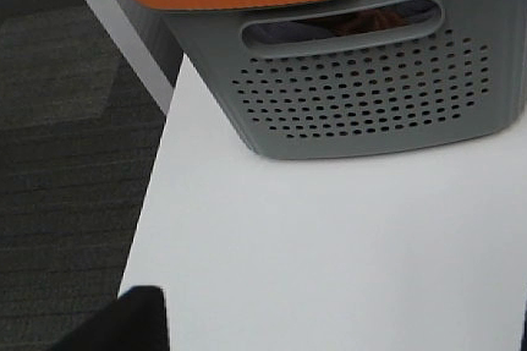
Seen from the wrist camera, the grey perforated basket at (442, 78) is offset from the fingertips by 6.9 cm right.
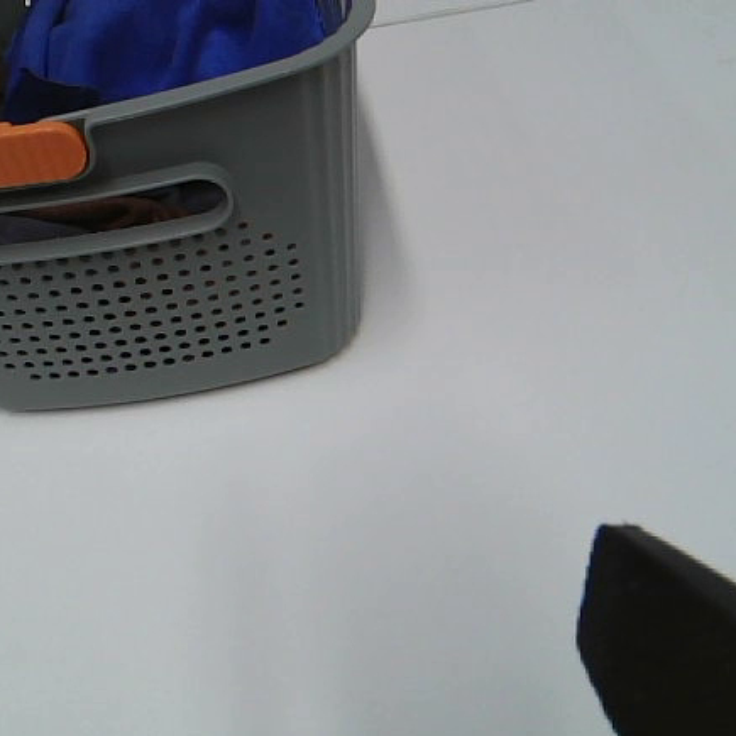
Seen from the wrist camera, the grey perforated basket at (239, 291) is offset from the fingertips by 0.2 cm left.
